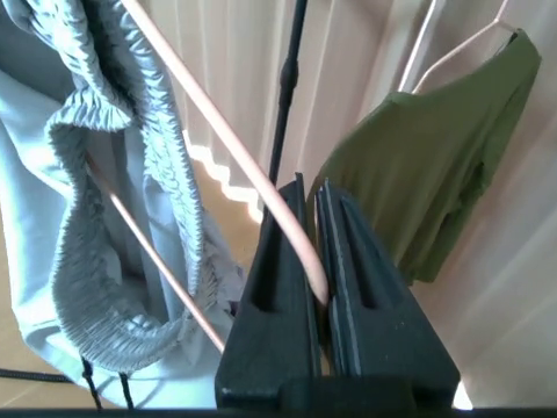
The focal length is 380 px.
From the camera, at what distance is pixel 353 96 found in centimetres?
87.3

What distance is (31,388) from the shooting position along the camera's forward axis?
3.395 ft

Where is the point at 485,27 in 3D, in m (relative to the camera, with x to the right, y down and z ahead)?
(0.339, -0.297, 0.607)

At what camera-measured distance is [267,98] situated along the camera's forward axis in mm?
1057

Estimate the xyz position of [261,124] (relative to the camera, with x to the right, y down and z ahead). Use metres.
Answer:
(-0.050, -0.256, 1.151)

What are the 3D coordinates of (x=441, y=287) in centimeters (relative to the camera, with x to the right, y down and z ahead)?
(42.6, 20.4, 97.5)

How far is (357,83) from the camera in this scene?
0.839 m

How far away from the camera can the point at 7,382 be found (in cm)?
104.2

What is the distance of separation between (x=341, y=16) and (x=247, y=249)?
89.5 cm

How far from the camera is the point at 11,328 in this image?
114.4 centimetres

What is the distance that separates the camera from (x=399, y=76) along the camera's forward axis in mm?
770

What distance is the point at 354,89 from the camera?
2.811 ft

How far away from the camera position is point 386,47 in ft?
2.452
